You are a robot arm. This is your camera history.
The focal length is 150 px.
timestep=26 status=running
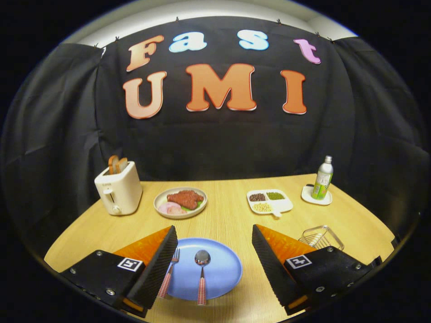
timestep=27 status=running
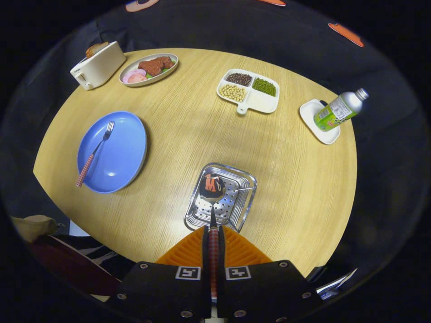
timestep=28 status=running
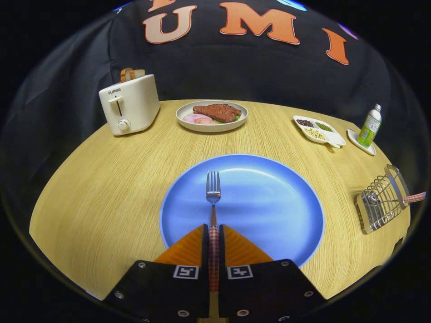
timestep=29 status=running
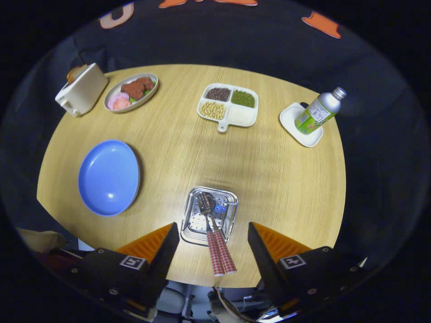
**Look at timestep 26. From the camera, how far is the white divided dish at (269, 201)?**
The distance between the lens and the white divided dish at (269, 201) is 48.6 cm.

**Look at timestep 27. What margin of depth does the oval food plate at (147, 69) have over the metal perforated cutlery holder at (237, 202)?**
Seen from the camera, the oval food plate at (147, 69) lies further off than the metal perforated cutlery holder at (237, 202) by about 7.3 cm.

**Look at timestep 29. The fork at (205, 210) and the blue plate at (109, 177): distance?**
Measured in 3D, the distance from the fork at (205, 210) to the blue plate at (109, 177) is 25.2 cm.

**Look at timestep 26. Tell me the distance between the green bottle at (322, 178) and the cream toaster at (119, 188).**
In the real scene, the green bottle at (322, 178) and the cream toaster at (119, 188) are separated by 68.9 cm, point to point.

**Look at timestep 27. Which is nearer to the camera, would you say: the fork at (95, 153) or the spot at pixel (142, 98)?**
Of the fork at (95, 153) and the spot at pixel (142, 98), the shallower in depth is the fork at (95, 153).

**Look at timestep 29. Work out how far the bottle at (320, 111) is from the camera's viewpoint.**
Looking through the camera, the bottle at (320, 111) is about 24.0 cm away.

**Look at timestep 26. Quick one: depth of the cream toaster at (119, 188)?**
The picture puts the cream toaster at (119, 188) at a depth of 40.1 cm.

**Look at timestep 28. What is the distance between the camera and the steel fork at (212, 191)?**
The distance between the lens and the steel fork at (212, 191) is 19.8 cm.

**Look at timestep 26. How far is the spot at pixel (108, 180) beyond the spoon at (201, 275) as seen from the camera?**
The depth of the spot at pixel (108, 180) exceeds that of the spoon at (201, 275) by 16.5 cm.

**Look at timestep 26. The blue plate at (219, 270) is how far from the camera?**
The depth of the blue plate at (219, 270) is 23.3 cm.

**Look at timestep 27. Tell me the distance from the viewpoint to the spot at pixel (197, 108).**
The picture puts the spot at pixel (197, 108) at a depth of 32.1 cm.

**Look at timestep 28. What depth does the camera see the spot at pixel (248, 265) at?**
The spot at pixel (248, 265) lies at roughly 6.3 cm from the camera.

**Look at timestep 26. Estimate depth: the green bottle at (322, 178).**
The camera sees the green bottle at (322, 178) at a depth of 42.5 cm.

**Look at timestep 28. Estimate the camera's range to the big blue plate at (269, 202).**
The big blue plate at (269, 202) lies at roughly 18.7 cm from the camera.

